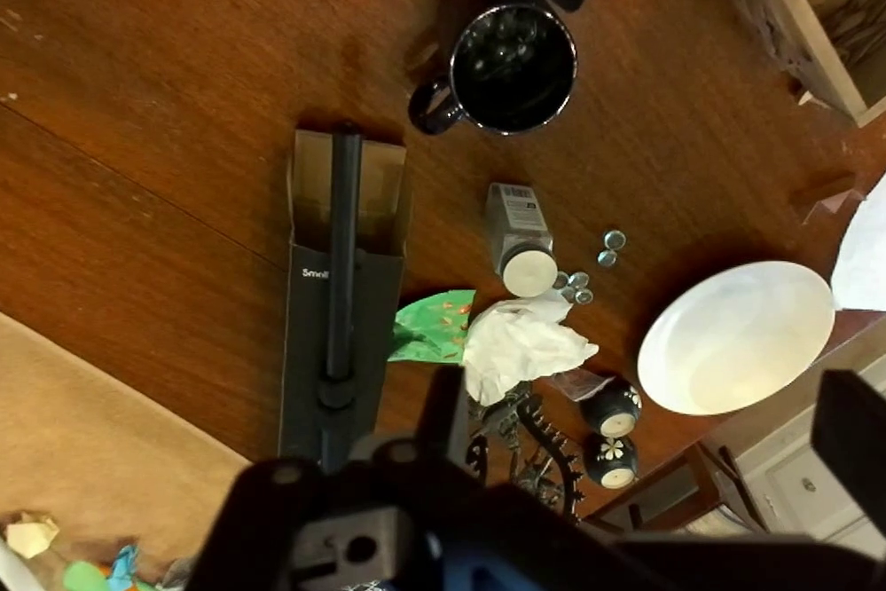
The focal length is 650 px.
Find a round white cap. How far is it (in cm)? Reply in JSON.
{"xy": [530, 271], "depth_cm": 49.4}
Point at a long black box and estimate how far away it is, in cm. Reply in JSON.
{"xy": [305, 343], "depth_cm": 55.1}
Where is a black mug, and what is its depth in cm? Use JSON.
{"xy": [514, 71], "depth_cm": 48.1}
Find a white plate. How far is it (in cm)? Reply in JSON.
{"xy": [738, 337], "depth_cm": 72.4}
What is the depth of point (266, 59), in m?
0.466
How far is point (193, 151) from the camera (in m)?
0.500
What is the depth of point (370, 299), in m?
0.534
